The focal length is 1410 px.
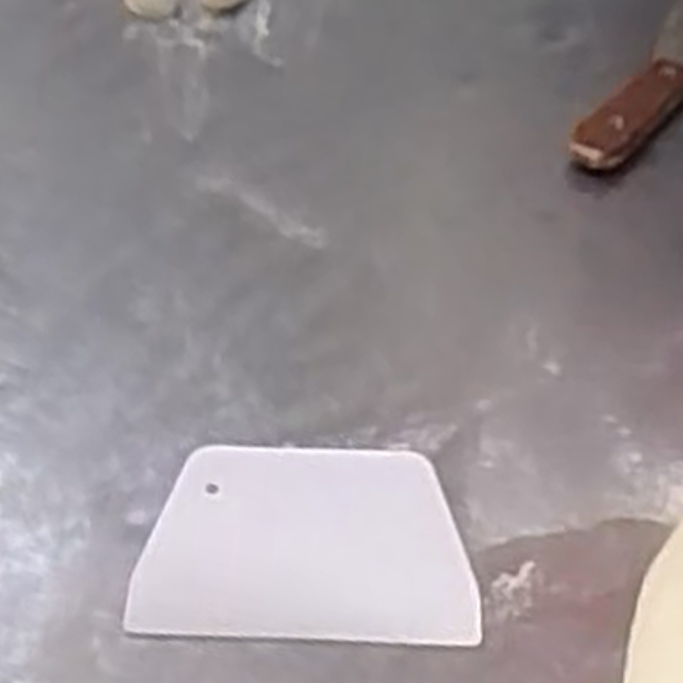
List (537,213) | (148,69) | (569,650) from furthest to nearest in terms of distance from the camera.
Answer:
(148,69), (537,213), (569,650)

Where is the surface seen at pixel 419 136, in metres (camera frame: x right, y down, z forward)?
(0.045, -0.119, 0.828)

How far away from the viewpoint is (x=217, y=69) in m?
0.880

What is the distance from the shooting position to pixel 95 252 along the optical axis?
770 millimetres

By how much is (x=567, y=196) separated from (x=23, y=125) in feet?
1.076

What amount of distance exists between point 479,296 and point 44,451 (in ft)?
0.769

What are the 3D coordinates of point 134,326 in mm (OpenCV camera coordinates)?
(-108, -8, 731)

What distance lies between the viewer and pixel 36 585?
24.43 inches

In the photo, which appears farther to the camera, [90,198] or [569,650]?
[90,198]

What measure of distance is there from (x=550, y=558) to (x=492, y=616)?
0.138 ft

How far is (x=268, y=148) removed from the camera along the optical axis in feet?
2.716

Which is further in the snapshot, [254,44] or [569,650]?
[254,44]

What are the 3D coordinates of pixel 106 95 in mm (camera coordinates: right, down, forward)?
(-143, -150, 854)

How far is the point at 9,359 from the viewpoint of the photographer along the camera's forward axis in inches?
27.75

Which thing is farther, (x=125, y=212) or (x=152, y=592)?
(x=125, y=212)

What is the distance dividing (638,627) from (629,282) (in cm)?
21.5

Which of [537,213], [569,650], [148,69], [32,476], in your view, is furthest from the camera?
[148,69]

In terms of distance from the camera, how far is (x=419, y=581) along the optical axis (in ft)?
2.016

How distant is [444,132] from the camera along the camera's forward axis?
827mm

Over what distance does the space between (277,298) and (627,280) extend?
0.597 ft

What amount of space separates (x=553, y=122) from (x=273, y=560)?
1.095ft

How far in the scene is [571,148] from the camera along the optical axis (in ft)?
2.615

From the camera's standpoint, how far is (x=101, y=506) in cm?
64.6
